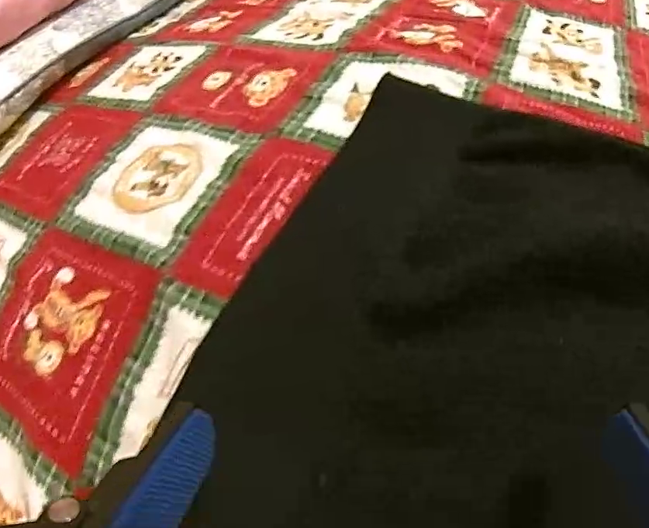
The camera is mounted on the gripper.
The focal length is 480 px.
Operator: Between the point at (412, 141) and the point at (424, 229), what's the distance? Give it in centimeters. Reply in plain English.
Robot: The point at (412, 141) and the point at (424, 229) are 5 cm apart.
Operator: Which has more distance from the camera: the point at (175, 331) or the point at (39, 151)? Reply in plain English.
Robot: Checking the point at (39, 151) against the point at (175, 331), the farther from the camera turns out to be the point at (39, 151).
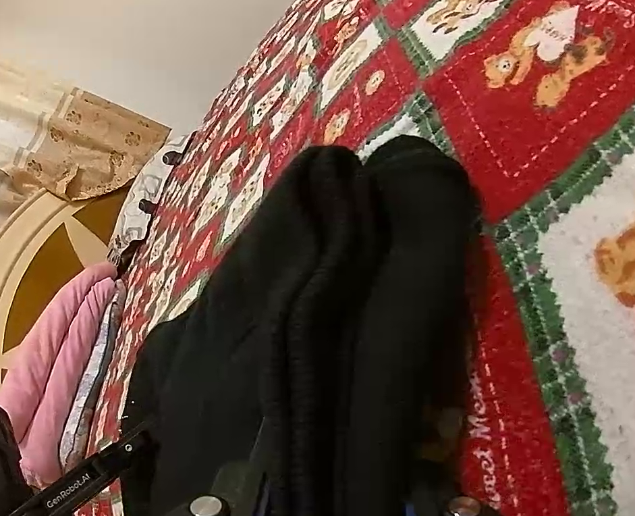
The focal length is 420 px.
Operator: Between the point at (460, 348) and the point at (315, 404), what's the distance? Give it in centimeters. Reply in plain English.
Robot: The point at (460, 348) and the point at (315, 404) are 4 cm apart.
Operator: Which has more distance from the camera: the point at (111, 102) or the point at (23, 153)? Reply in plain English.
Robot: Checking the point at (23, 153) against the point at (111, 102), the farther from the camera turns out to be the point at (111, 102).
